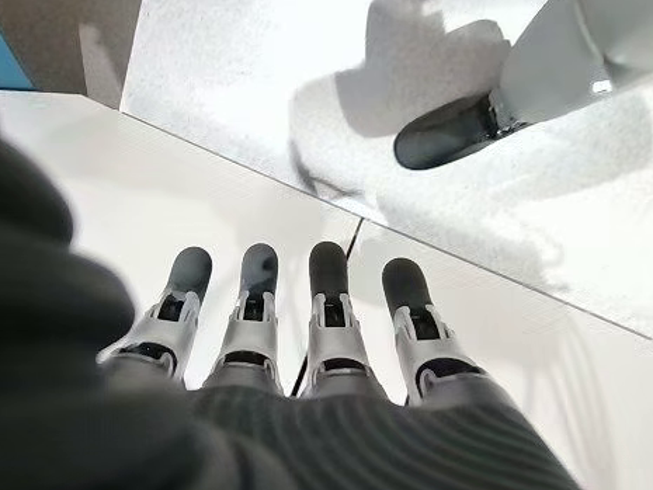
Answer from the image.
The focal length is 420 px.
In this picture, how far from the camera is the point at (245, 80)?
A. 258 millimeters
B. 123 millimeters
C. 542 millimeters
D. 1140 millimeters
C
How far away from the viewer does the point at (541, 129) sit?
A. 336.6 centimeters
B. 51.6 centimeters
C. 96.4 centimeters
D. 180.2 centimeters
B
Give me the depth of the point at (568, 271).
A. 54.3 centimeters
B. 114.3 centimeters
A
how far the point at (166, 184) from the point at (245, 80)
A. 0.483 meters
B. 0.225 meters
B
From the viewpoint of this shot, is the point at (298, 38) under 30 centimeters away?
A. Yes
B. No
B
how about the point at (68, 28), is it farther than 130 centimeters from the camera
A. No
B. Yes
A
